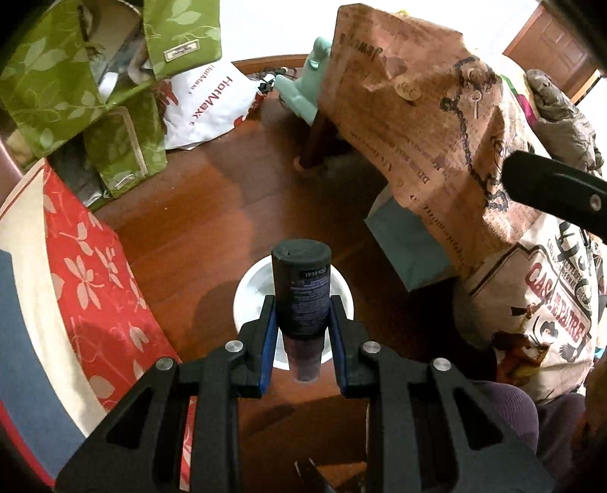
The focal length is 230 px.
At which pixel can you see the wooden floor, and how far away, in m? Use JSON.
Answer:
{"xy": [197, 212], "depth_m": 0.535}

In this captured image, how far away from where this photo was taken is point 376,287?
58.2cm

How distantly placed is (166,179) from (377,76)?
563mm

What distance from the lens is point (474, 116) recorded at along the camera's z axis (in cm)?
19.4

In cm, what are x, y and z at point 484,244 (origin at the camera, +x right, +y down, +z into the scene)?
(25.4, 0.0, 25.7)

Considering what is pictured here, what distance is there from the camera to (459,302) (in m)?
0.54

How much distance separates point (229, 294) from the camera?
1.610 ft

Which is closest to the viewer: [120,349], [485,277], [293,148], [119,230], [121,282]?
[120,349]

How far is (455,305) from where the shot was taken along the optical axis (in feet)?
1.88

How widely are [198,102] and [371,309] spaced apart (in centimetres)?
71.5

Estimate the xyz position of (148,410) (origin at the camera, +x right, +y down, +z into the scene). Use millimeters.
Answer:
(-50, 53, 47)

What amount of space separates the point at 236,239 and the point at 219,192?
139 mm

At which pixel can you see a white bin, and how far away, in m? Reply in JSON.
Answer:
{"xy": [247, 300], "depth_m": 0.350}

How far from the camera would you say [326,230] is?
1.982 ft

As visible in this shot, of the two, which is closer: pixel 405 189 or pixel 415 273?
pixel 405 189

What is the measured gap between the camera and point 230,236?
537mm

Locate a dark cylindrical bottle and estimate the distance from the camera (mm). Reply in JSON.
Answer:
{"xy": [302, 288], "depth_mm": 95}

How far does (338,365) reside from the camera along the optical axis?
0.247ft

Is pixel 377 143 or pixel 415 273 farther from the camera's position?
pixel 415 273

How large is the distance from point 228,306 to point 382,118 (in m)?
0.47
